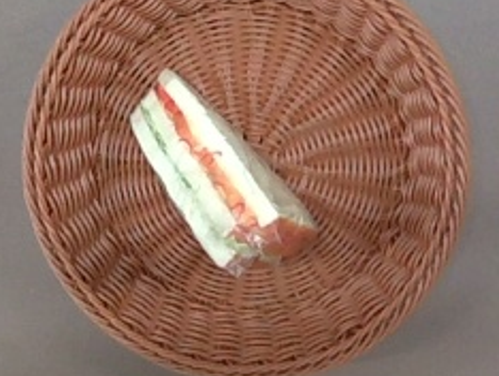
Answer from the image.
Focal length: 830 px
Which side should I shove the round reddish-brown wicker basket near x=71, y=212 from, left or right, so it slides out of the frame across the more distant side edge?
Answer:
left
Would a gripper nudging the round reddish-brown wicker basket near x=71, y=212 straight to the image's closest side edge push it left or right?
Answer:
left
